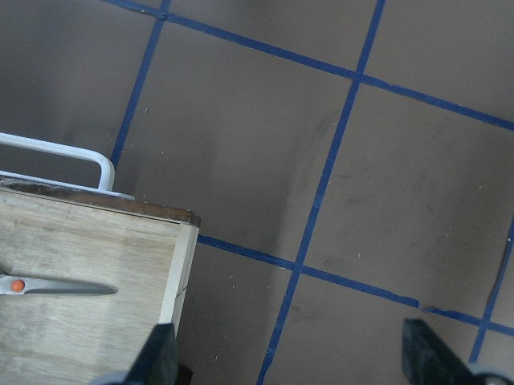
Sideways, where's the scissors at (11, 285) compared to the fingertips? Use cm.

22.5 cm to the left

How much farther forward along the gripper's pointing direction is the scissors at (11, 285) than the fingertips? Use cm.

15.2 cm

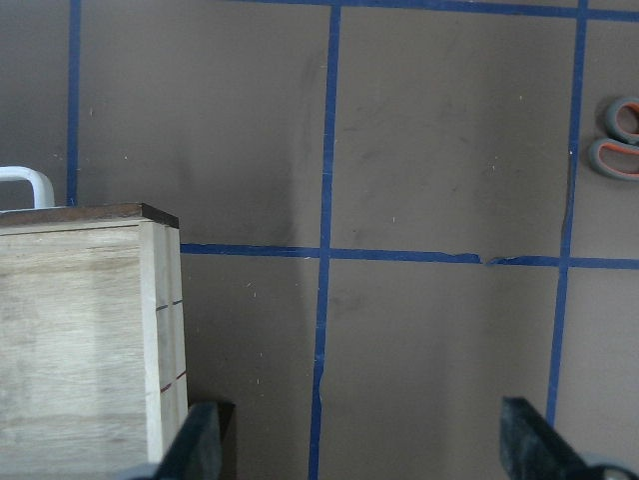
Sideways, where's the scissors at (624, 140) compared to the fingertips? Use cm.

27.9 cm to the right

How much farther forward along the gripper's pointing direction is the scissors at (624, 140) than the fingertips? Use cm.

30.4 cm

